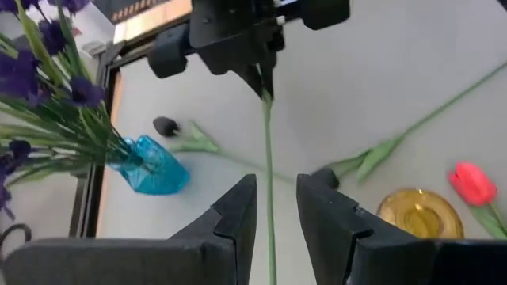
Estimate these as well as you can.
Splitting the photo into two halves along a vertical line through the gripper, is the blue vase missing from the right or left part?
Right.
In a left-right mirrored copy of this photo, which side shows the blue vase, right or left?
Right.
